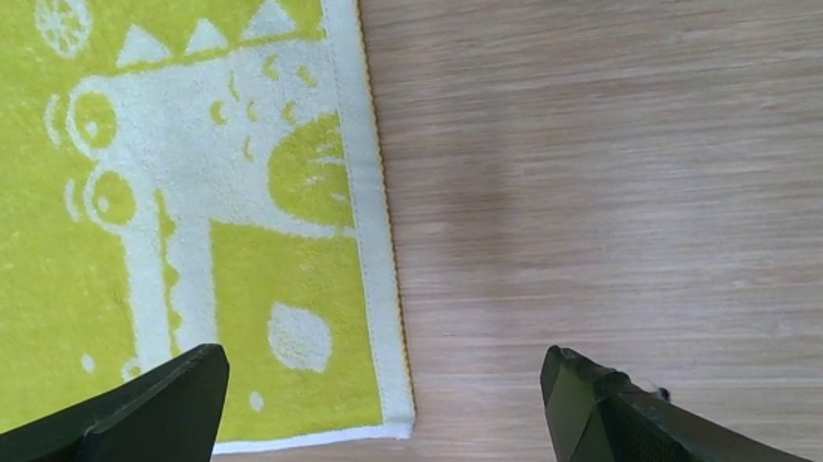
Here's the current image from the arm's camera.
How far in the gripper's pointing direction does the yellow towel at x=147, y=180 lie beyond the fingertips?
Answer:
134 millimetres.
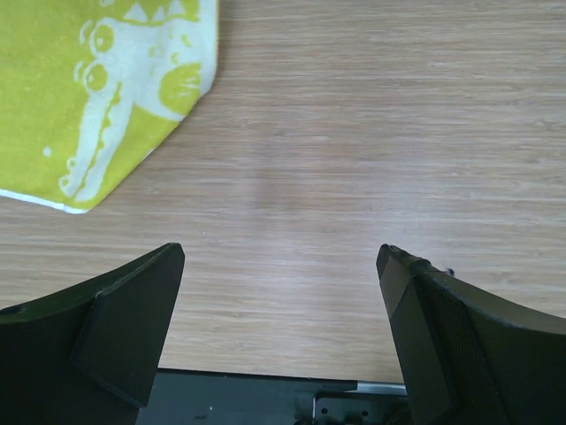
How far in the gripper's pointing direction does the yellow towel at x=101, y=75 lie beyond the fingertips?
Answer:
235 millimetres.
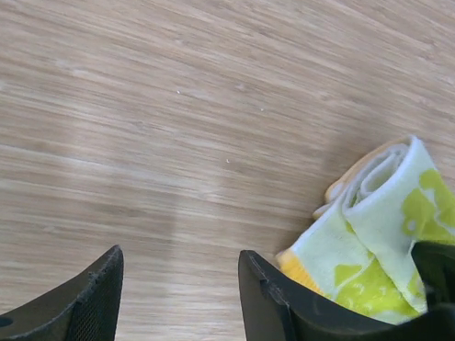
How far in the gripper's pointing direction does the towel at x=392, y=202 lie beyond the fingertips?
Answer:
69 millimetres.
